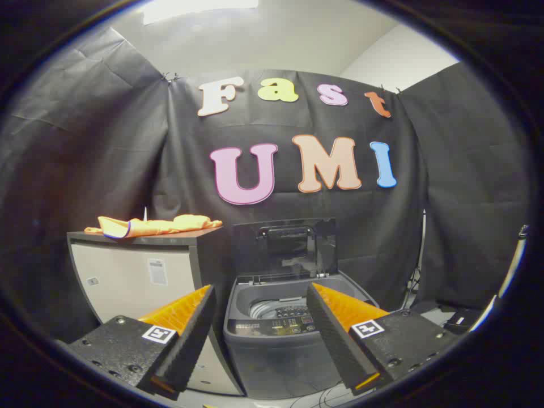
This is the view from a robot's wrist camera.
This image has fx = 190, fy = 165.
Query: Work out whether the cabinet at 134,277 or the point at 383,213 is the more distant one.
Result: The point at 383,213
